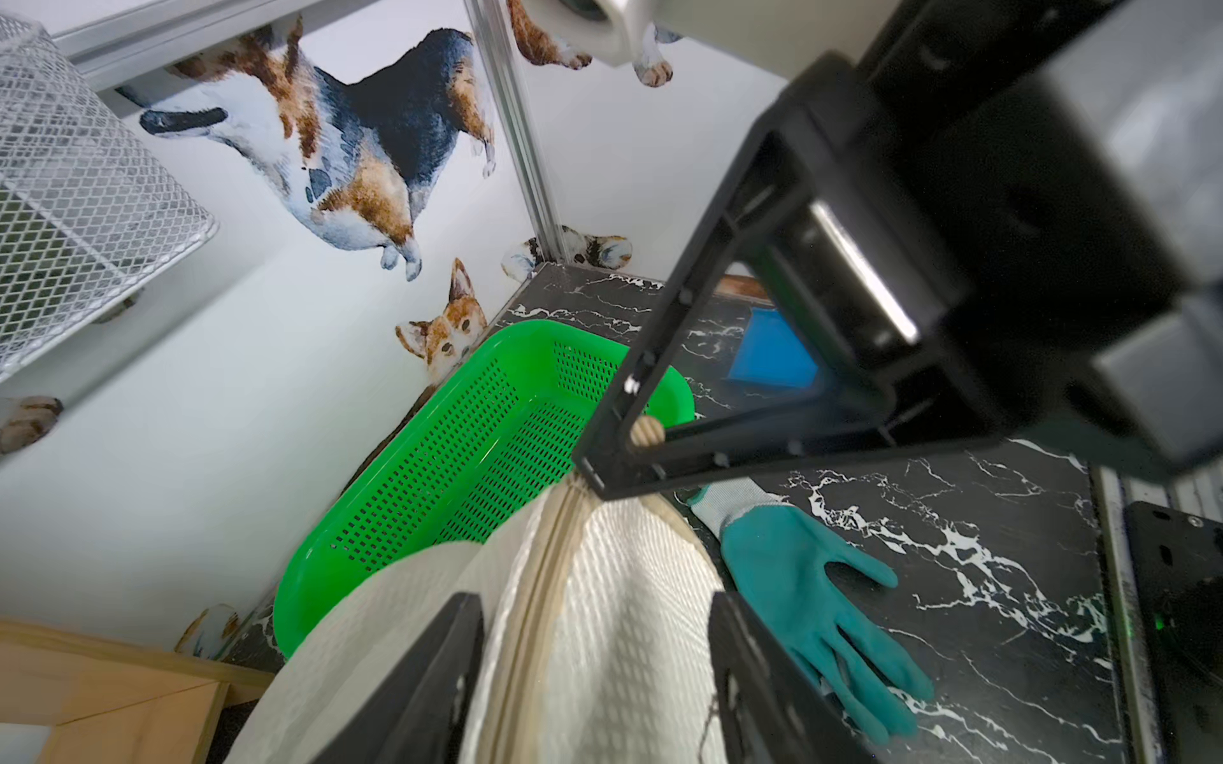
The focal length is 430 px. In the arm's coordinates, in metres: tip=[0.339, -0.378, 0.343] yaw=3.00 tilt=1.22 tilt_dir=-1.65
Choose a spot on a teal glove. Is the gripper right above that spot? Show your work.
Teal glove: pixel (779, 547)
Where the gripper would land: (670, 744)
Gap right in the image ≈ 0.118 m
Gap up in the image ≈ 0.133 m
Image right, in the arm's axes = (cos(yaw), sin(yaw)) = (cos(3.00), sin(3.00)) = (-0.990, 0.141)
Image up, in the arm's axes = (-sin(yaw), cos(yaw)) = (-0.141, -0.990)
Move = gap right * image right + gap up * image up = 0.118 * (-0.990, 0.141) + 0.133 * (-0.141, -0.990) = (-0.136, -0.115) m
New position = tip + move = (0.339, -0.378) + (-0.136, -0.115) = (0.203, -0.493) m
Distance to move = sqrt((-0.136)^2 + (-0.115)^2) = 0.178 m
Lined up (within 0.02 m)? 0.178 >= 0.02, so no
